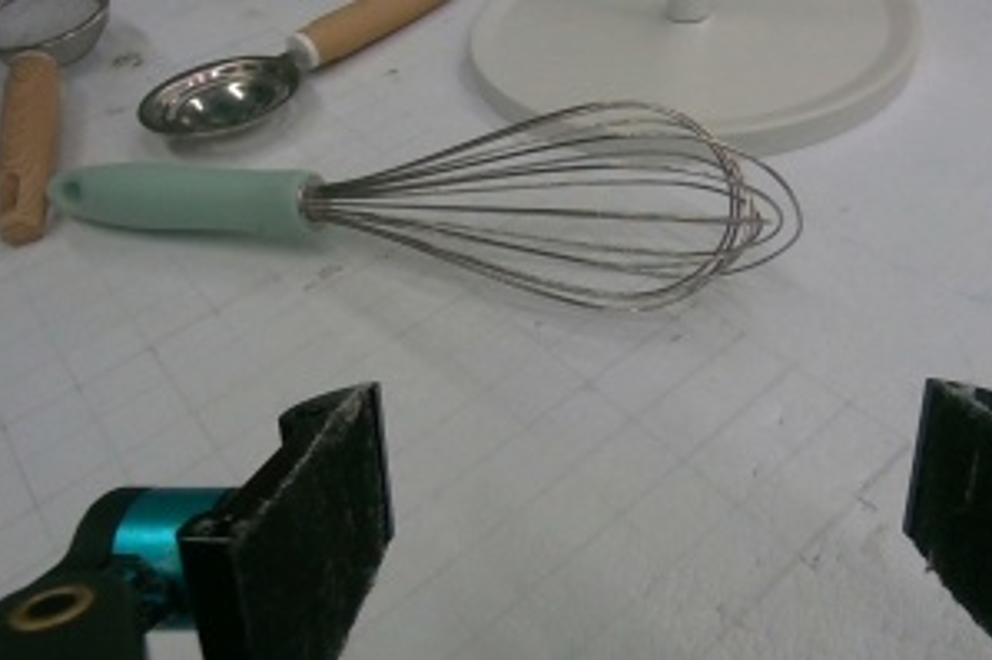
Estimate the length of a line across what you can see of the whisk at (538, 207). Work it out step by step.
Actual size ≈ 28.6 cm
Endpoints: (58, 207), (797, 207)
Apparent size = 797 - 58 = 739 px
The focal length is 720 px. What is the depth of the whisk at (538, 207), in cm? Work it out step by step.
Depth = focal length · actual size / apparent size = 720 · 28.6 / 739 = 27.9 cm
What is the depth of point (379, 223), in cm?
27.2
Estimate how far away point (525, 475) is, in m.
0.198
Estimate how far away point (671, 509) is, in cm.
18.8
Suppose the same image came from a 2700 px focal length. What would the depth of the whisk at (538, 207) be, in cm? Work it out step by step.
Depth = focal length · actual size / apparent size = 2700 · 28.6 / 739 = 104.5 cm
